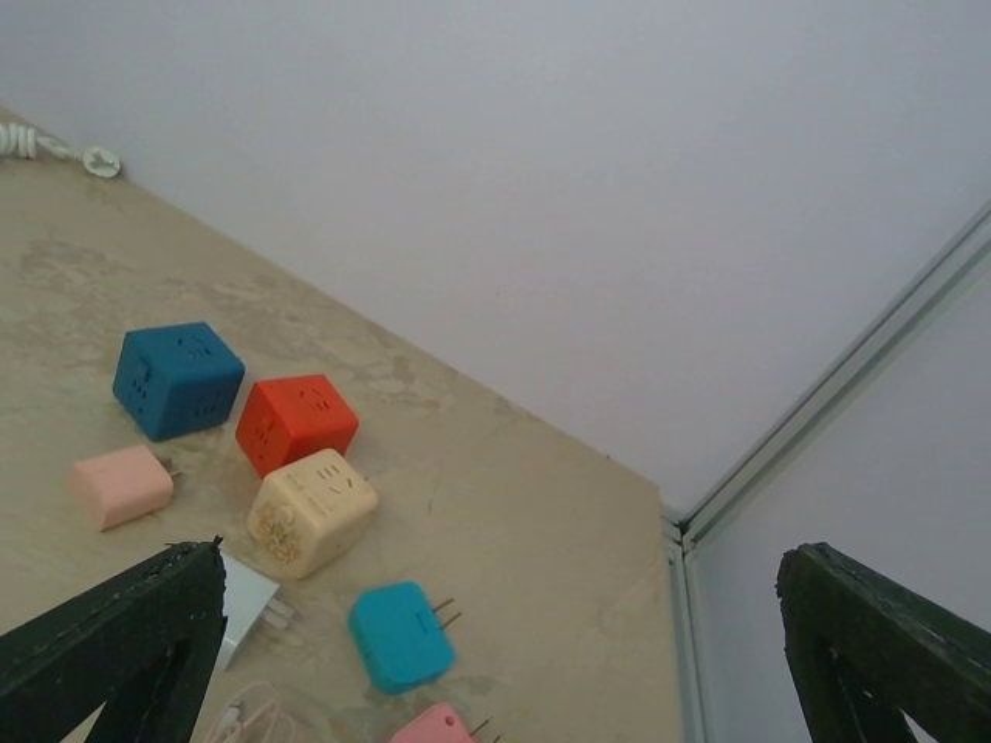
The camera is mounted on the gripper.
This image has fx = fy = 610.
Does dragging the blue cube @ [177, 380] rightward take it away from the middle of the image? no
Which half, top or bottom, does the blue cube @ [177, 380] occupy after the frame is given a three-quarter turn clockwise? bottom
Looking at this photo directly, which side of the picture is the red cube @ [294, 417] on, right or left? left
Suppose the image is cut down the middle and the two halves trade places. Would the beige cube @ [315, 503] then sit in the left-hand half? no
